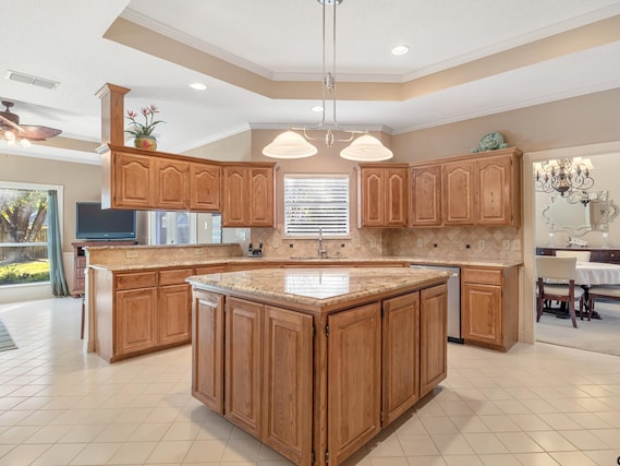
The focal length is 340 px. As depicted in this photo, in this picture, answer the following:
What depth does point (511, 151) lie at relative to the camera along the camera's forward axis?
3756mm

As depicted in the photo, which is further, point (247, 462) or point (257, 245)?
point (257, 245)

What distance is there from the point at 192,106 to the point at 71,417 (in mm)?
3450

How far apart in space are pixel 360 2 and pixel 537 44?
1704 mm

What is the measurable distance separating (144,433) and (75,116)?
14.9ft

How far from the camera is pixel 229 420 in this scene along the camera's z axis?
220 cm

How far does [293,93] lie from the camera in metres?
3.99

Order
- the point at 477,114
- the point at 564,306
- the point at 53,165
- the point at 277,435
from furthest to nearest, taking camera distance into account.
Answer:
1. the point at 53,165
2. the point at 564,306
3. the point at 477,114
4. the point at 277,435

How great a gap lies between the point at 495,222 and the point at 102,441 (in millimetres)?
4038

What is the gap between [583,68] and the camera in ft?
10.2

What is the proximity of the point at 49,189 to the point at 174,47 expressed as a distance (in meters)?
5.23

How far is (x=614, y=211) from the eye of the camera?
21.3ft

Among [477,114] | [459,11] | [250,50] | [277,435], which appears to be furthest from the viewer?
[477,114]

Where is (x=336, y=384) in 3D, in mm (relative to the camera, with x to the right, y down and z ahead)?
(135, 768, 1740)

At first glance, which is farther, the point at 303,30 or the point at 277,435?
the point at 303,30

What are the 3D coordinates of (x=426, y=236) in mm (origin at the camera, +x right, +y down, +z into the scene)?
(1650, 47, 4797)

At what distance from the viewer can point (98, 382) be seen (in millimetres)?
2985

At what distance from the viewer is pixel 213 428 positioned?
226cm

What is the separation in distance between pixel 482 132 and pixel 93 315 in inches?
198

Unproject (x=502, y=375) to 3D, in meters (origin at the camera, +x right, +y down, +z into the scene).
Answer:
(1.71, 1.27, 2.99)

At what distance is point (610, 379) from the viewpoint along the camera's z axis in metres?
2.88

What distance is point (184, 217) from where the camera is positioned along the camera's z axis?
653cm

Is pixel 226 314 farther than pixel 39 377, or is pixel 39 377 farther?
pixel 39 377
